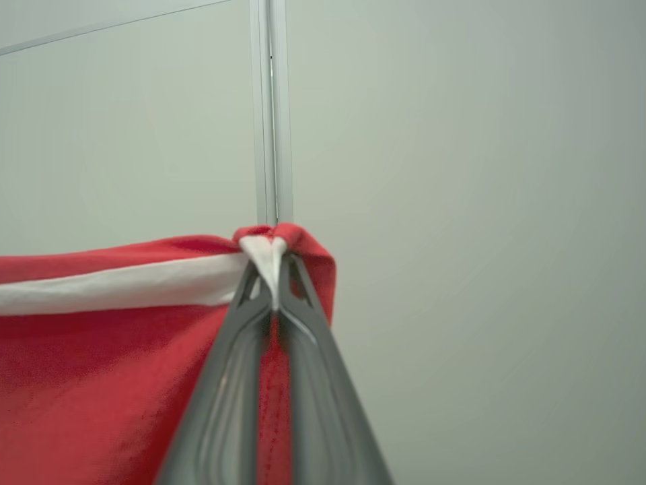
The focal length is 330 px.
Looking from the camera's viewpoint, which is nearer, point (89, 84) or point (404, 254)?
point (404, 254)

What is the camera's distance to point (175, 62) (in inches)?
26.98

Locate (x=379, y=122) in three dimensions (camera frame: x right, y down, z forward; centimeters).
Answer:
(10.4, -22.4, 62.9)

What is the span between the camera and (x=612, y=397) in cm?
57.9

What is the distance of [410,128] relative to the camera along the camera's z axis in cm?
62.3

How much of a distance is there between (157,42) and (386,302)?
751mm

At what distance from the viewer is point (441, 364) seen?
0.605 meters

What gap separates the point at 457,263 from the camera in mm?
608

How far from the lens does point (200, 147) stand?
671mm

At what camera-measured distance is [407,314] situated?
61.3cm

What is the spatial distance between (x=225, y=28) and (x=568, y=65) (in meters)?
0.655

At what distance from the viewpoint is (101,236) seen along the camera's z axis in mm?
682

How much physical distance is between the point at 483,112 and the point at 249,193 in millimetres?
452

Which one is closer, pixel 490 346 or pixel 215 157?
pixel 490 346

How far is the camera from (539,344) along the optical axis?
1.946ft

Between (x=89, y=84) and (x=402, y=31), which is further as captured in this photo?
(x=89, y=84)

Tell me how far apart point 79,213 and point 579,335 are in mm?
1018

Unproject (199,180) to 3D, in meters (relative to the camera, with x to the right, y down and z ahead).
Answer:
(-0.263, -0.132, 0.668)

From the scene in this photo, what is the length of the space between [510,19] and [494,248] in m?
0.410

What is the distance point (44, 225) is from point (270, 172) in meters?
0.574

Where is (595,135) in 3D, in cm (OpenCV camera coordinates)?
(45.4, -17.9, 59.1)
